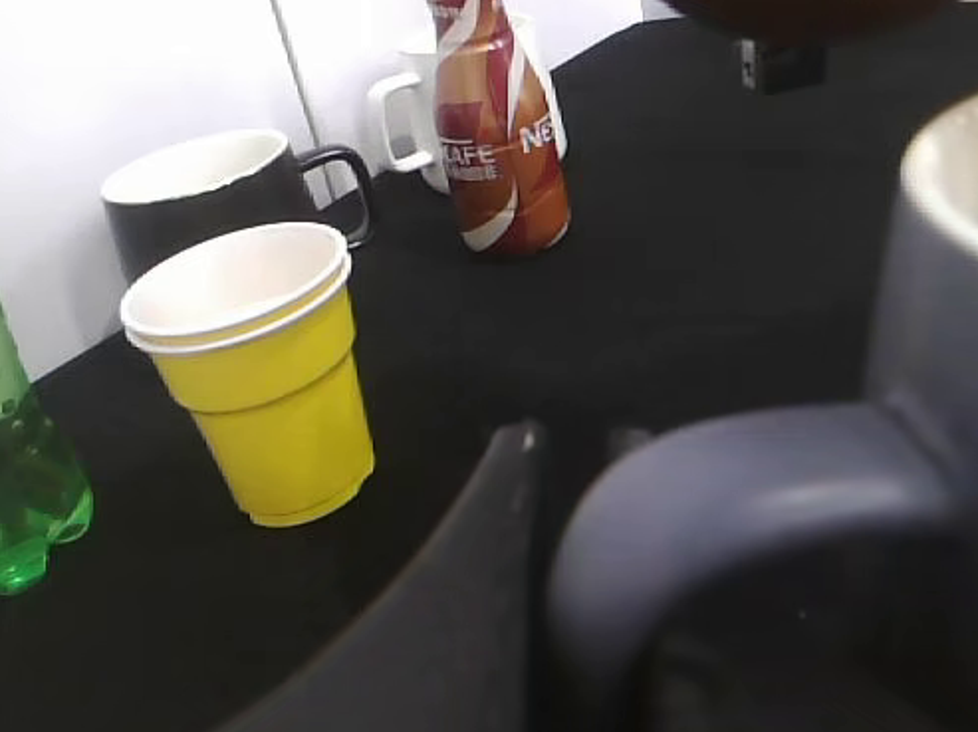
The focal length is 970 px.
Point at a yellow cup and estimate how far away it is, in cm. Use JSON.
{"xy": [252, 371], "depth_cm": 29.7}
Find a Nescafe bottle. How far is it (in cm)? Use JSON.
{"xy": [494, 129], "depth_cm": 45.7}
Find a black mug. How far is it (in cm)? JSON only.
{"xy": [215, 189], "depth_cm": 40.4}
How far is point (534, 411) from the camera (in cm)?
35.7
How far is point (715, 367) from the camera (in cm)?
36.1
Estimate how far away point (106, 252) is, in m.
0.487
